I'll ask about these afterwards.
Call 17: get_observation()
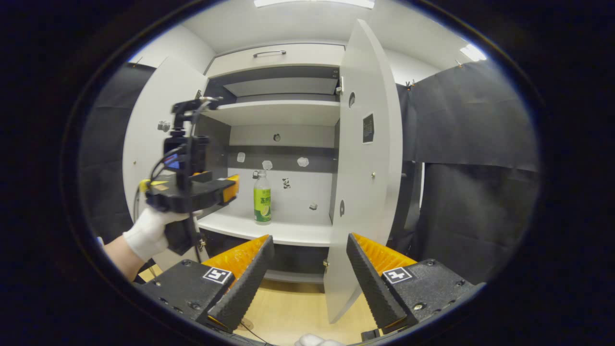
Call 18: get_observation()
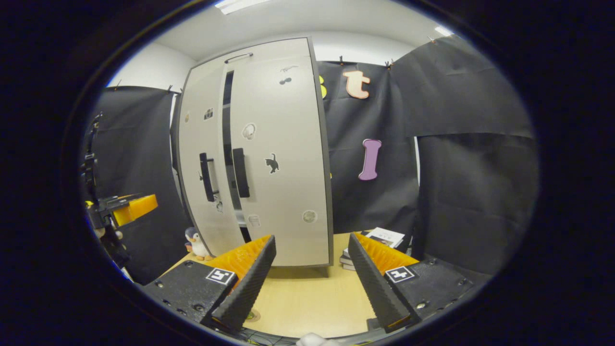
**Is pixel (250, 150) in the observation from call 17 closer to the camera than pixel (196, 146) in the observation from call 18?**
No.

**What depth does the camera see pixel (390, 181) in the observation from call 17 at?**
13.3 centimetres.

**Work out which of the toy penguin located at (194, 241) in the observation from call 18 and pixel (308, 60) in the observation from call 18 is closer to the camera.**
Pixel (308, 60) in the observation from call 18.

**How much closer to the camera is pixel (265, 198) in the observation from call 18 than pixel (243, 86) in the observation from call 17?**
10.6 centimetres.

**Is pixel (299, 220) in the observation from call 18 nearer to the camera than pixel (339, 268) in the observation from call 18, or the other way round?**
Pixel (299, 220) in the observation from call 18.

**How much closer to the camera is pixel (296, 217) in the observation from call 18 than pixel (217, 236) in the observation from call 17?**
11.8 centimetres.

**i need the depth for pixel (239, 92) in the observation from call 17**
57.4 centimetres.

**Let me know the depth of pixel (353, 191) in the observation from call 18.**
97.0 centimetres.

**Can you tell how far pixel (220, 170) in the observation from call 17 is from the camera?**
58.3 centimetres.

